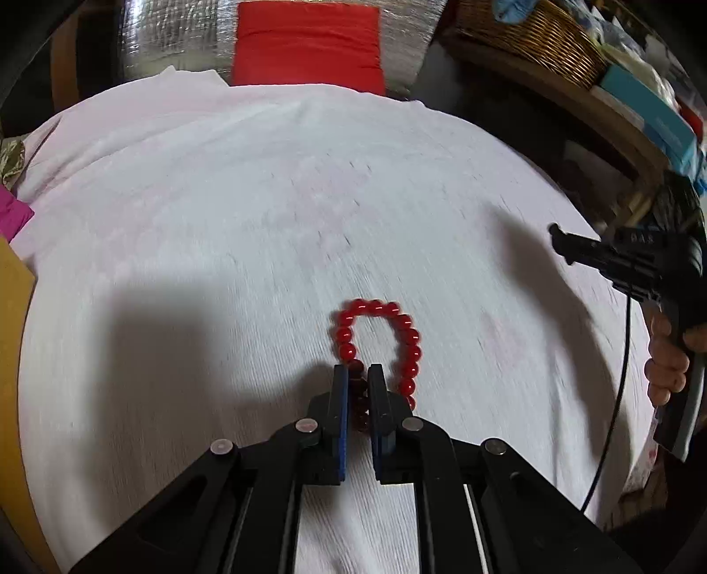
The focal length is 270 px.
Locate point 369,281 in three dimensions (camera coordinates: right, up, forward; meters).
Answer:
(0.010, 0.013, 0.164)

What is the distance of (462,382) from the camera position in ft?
0.456

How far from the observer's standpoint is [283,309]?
0.144 meters

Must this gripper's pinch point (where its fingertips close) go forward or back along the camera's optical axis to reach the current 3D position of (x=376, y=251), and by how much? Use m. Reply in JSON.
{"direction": "forward", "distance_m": 0.048}

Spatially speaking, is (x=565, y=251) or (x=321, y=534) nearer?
(x=321, y=534)

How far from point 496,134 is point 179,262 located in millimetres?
1086

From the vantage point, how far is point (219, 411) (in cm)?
10.9

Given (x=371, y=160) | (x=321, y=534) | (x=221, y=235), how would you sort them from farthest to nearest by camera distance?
1. (x=371, y=160)
2. (x=221, y=235)
3. (x=321, y=534)

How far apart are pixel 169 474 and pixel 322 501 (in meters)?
0.072

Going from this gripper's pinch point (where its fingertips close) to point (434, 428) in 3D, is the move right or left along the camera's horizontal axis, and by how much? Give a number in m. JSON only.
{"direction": "right", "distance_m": 0.025}

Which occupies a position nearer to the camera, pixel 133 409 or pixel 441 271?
pixel 133 409

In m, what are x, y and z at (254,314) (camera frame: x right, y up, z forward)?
(-0.053, -0.006, 0.140)

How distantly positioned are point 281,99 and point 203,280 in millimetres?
387

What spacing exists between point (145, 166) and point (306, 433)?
312 millimetres

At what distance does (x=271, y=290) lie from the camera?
0.149 metres

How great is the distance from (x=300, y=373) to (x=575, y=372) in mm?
208

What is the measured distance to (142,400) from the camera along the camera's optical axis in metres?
0.100

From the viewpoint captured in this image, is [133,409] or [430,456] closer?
[430,456]

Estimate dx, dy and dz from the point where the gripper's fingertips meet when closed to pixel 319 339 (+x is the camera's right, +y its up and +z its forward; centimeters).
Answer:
(-1.7, 1.6, 0.8)

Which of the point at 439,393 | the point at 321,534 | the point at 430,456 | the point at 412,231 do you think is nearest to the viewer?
the point at 430,456

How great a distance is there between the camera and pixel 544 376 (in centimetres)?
15.1

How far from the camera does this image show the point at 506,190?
0.992 ft

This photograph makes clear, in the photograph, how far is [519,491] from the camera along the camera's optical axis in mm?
46

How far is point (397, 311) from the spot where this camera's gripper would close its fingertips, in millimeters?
45

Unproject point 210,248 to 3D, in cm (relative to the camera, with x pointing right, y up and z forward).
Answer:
(-9.2, 3.5, 15.7)

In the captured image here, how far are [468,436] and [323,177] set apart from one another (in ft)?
0.722

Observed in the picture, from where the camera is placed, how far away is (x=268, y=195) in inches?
7.55
